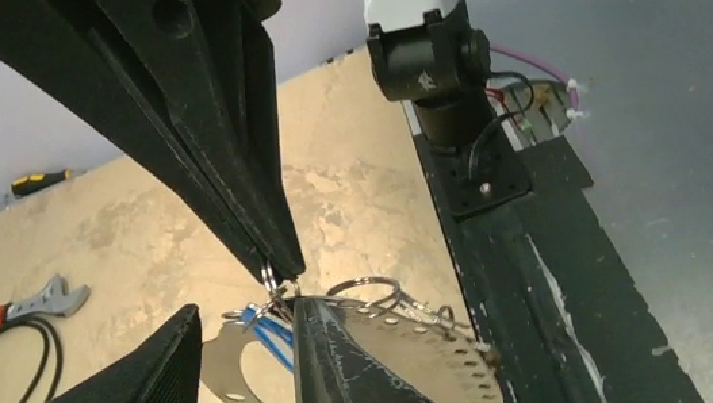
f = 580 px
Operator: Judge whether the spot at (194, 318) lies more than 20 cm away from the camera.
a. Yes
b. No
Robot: b.
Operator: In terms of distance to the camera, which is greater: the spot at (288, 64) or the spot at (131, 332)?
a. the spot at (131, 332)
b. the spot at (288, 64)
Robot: b.
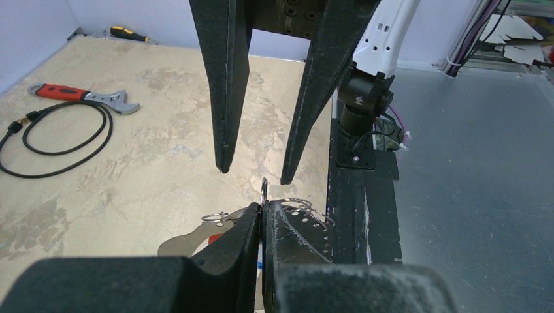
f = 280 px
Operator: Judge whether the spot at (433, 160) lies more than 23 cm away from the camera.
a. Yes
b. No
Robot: a.
